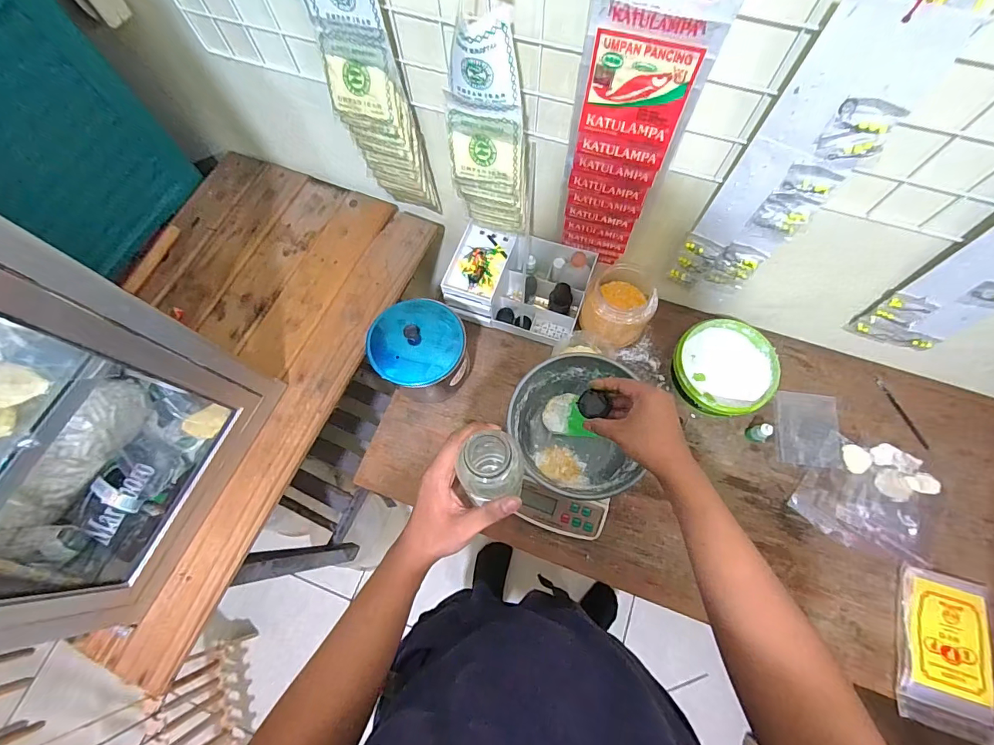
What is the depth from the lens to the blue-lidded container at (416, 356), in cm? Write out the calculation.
Edges: (365, 352), (468, 352)
True span across the view ~ 16.1 cm
Apparent span = 468 - 365 = 103 px
Focal length ~ 430 px
Depth = focal length * true span / apparent span = 430 * 16.1 / 103 = 67.2 cm
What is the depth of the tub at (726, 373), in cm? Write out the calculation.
Edges: (671, 368), (781, 369)
True span across the view ~ 18.1 cm
Apparent span = sqrt((781 - 671)**2 + (369 - 368)**2) = 110 px
Depth = focal length * true span / apparent span = 430 * 18.1 / 110 = 70.8 cm
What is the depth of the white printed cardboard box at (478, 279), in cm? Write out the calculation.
Edges: (487, 229), (462, 314)
True span across the view ~ 15.5 cm
Apparent span = sqrt((487 - 462)**2 + (314 - 229)**2) = 89 px
Depth = focal length * true span / apparent span = 430 * 15.5 / 89 = 74.9 cm
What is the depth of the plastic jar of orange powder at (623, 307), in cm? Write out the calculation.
Edges: (617, 264), (617, 350)
True span across the view ~ 14.5 cm
Apparent span = 350 - 264 = 86 px
Depth = focal length * true span / apparent span = 430 * 14.5 / 86 = 72.5 cm
